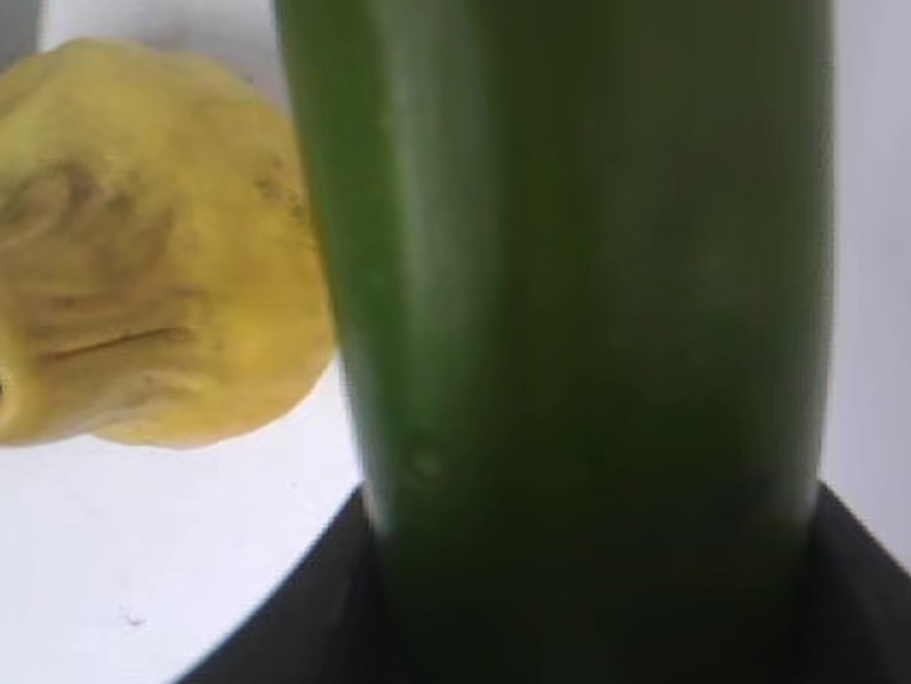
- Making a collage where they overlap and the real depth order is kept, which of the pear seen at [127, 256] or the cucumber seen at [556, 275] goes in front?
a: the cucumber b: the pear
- a
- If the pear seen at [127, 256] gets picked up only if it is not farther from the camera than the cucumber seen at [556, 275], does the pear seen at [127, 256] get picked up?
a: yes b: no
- b
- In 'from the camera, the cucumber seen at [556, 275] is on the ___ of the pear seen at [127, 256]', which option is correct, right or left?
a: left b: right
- b
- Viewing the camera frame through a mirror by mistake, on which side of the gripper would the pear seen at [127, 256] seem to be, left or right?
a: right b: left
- a
